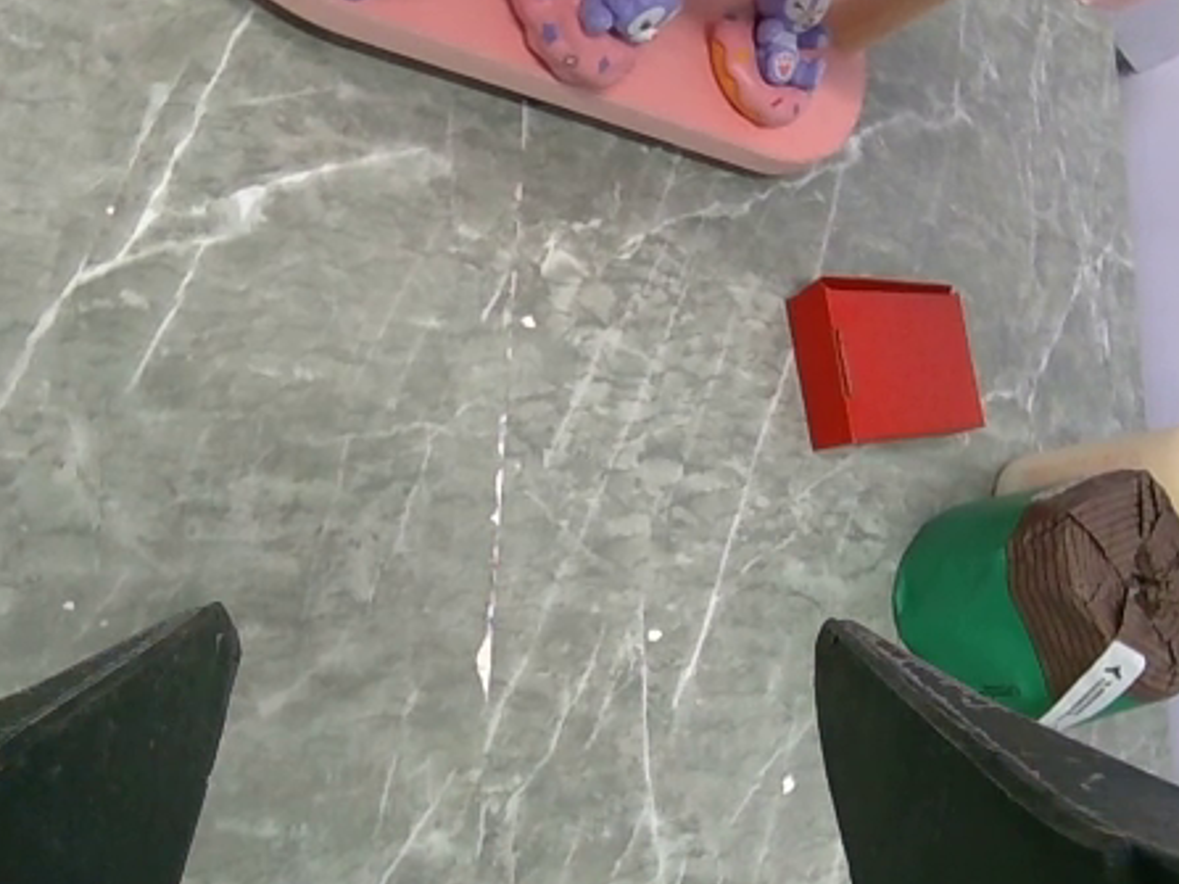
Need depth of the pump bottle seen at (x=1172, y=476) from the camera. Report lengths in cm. about 54.5 cm
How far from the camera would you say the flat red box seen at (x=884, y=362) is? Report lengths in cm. about 53.8 cm
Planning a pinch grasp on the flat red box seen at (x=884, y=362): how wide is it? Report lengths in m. about 0.087 m
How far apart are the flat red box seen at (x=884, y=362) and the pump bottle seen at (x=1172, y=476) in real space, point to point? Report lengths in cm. about 16.7 cm
